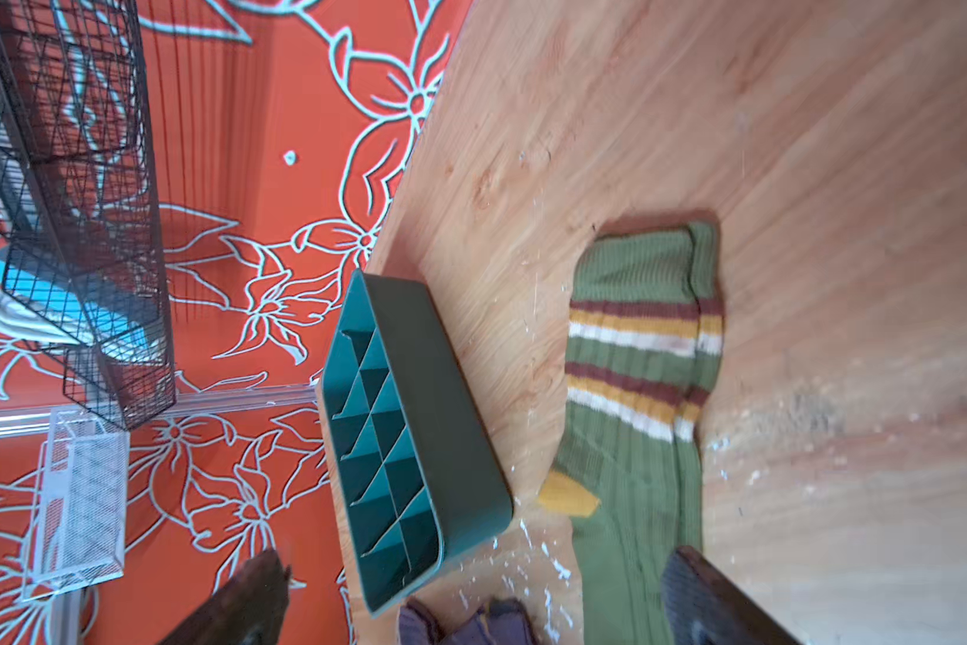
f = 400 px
From the viewpoint of the camera, is the dark green divided tray located at 433,429 to the right or left of the ribbed olive green fabric sock located at 633,309? -> left
Tell me whether the dark green divided tray located at 433,429 needs to go down or up in the image to reach the ribbed olive green fabric sock located at 633,309. -> up
